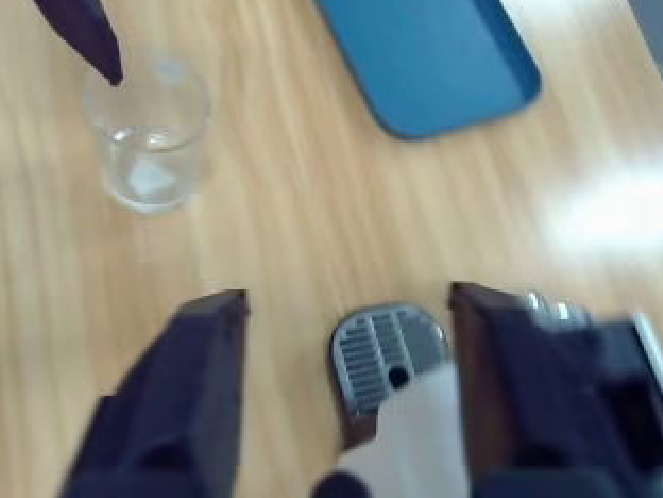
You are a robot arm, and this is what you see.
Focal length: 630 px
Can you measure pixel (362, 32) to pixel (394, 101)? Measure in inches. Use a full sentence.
In the real scene, pixel (362, 32) and pixel (394, 101) are separated by 2.6in, point to point.
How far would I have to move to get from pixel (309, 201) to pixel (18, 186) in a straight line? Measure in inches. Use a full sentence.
Measured point to point, pixel (309, 201) and pixel (18, 186) are 7.8in apart.
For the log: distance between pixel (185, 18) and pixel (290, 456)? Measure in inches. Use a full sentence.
The real-world distance between pixel (185, 18) and pixel (290, 456) is approximately 13.5in.
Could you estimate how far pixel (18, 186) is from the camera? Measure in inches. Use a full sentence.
From where the picture was taken, pixel (18, 186) is about 16.8in away.
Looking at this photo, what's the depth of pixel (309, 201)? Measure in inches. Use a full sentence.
Pixel (309, 201) lies at roughly 18.8in from the camera.
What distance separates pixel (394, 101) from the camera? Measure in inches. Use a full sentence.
The distance from the camera to pixel (394, 101) is 21.0in.
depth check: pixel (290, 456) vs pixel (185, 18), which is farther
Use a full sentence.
Measured from the camera, the farther of pixel (290, 456) and pixel (185, 18) is pixel (185, 18).
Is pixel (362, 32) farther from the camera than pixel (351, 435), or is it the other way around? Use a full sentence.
Seen from the camera, of pixel (362, 32) and pixel (351, 435) the further one is pixel (362, 32).
